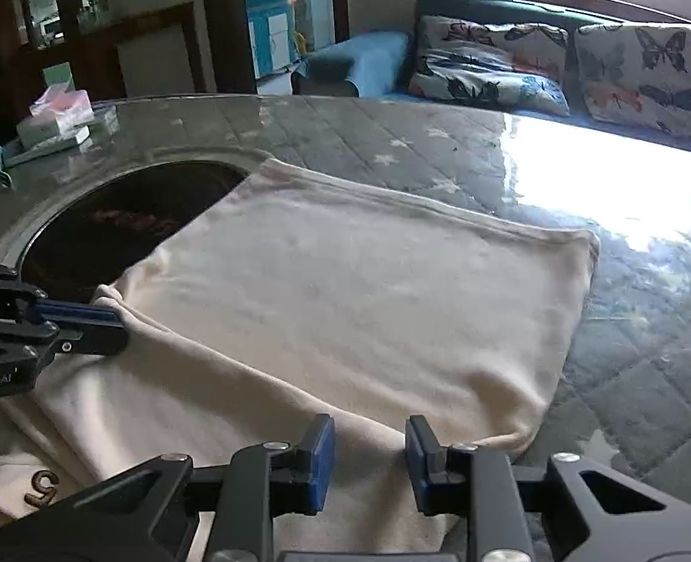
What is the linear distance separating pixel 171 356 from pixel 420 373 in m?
0.131

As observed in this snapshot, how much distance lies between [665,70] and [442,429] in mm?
1934

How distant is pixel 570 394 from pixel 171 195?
0.384 m

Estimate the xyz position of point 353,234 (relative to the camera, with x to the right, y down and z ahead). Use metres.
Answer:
(0.005, -0.033, 0.334)

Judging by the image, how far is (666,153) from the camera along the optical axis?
1.495 ft

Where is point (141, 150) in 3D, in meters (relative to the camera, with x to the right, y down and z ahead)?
(-0.260, -0.168, 0.539)

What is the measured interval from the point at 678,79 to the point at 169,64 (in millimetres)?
2717

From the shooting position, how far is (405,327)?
25.5 centimetres

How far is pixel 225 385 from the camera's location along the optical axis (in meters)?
0.216

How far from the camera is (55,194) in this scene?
1.564 ft

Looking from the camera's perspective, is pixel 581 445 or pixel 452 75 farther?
pixel 452 75

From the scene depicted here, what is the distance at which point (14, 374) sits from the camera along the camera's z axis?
16.2 cm

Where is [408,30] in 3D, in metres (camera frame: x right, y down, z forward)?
(0.284, -1.190, 1.967)

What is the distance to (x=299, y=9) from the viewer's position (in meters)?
3.811

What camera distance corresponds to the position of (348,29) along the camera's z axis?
2106 mm

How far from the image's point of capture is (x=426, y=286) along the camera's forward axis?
0.932 ft

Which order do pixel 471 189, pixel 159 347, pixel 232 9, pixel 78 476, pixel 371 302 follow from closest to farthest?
pixel 78 476
pixel 159 347
pixel 371 302
pixel 471 189
pixel 232 9

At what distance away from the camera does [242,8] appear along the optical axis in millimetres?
2434

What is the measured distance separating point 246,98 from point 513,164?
0.428 m

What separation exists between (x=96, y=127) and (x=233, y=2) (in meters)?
2.222

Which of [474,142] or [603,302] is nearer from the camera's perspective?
[603,302]

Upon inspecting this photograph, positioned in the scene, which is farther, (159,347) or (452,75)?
(452,75)

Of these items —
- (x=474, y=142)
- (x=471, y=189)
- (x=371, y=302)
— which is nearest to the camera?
(x=371, y=302)
